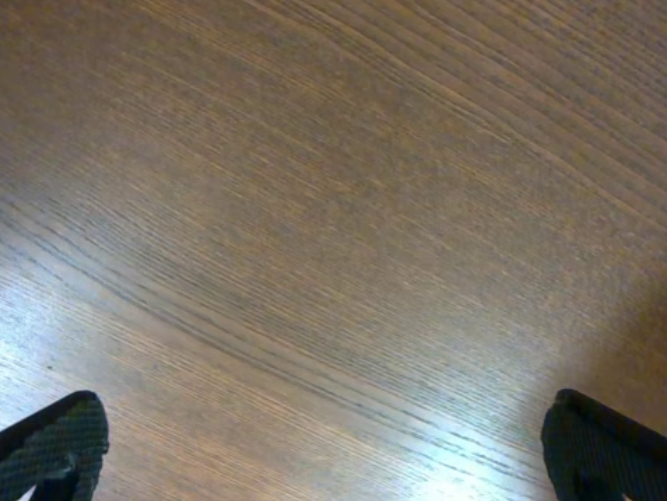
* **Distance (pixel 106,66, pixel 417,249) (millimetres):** 174
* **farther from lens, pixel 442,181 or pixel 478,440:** pixel 478,440
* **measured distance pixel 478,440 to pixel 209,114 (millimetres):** 227
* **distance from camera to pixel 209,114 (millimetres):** 218
